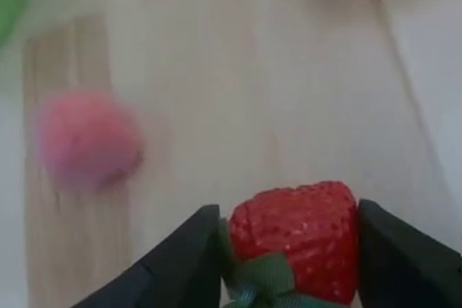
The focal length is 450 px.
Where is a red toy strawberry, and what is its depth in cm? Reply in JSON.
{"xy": [291, 232], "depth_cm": 9.1}
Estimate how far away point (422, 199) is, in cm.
12.2
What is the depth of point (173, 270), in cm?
7.1
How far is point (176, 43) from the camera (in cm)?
15.7
